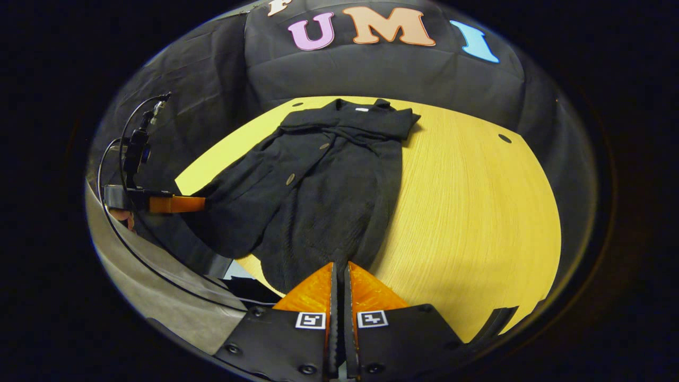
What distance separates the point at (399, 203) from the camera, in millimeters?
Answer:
247 millimeters.
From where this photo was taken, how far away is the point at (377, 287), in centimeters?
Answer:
9.8 centimeters.
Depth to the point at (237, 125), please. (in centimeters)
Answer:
100.0 centimeters.
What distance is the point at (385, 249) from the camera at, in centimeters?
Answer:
20.8 centimeters.
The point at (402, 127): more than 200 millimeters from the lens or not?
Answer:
Yes.
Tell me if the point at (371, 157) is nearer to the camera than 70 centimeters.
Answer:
Yes.
